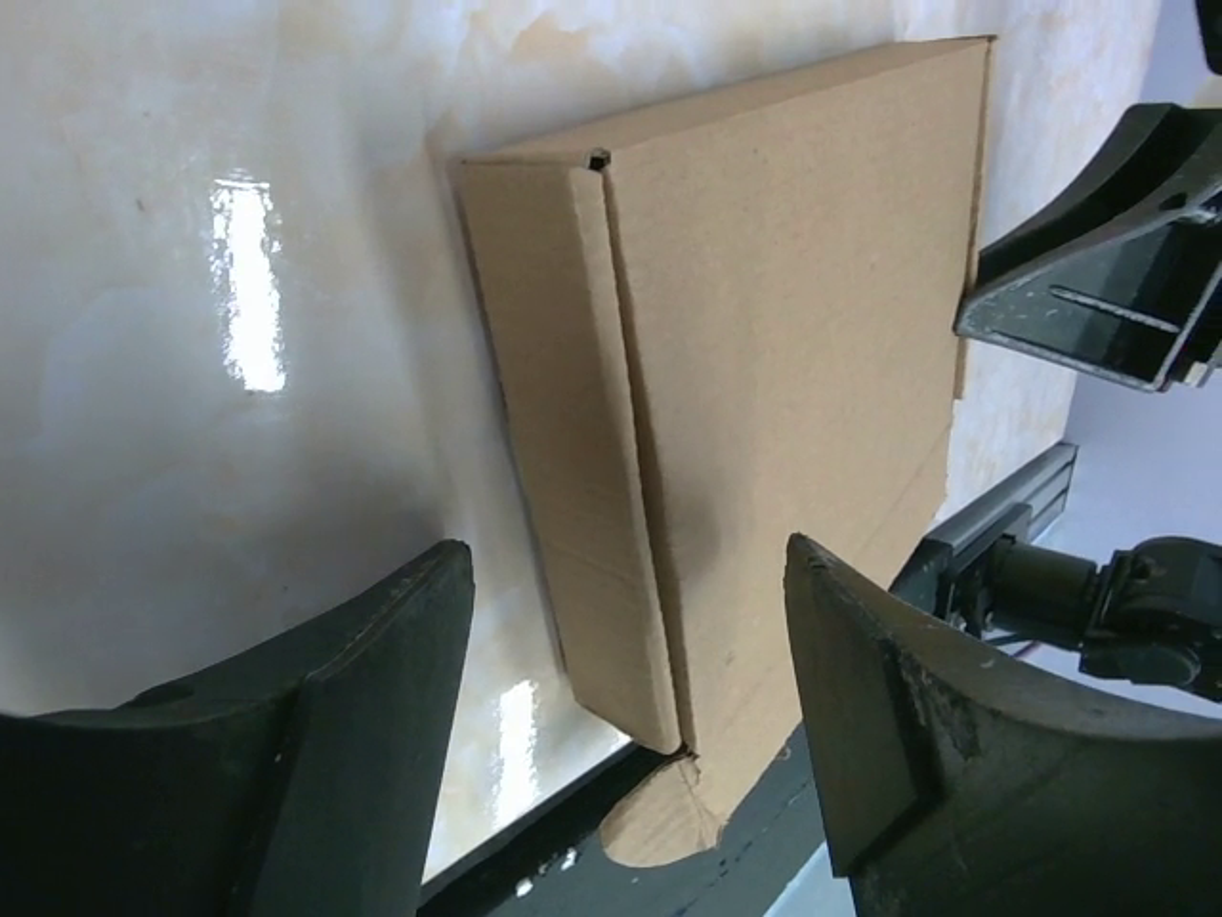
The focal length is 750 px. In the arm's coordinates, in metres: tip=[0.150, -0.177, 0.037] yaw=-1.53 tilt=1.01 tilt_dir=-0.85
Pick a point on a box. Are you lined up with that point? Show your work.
Box: at (722, 276)
Spot straight below the gripper: (625, 555)
Error right in the image ≈ 0.018 m
Error up in the image ≈ 0.053 m
Image right, in the arm's axes = (cos(yaw), sin(yaw)) = (cos(-1.53), sin(-1.53)) = (0.041, -0.999)
Image up, in the arm's axes = (-sin(yaw), cos(yaw)) = (0.999, 0.041)
Move = error right * image right + error up * image up = 0.018 * (0.041, -0.999) + 0.053 * (0.999, 0.041) = (0.054, -0.016) m
Target = tip + move = (0.150, -0.177) + (0.054, -0.016) = (0.204, -0.193) m
Distance to move = sqrt(0.054^2 + (-0.016)^2) = 0.056 m
Lined up (within 0.02 m)? 0.056 >= 0.02, so no
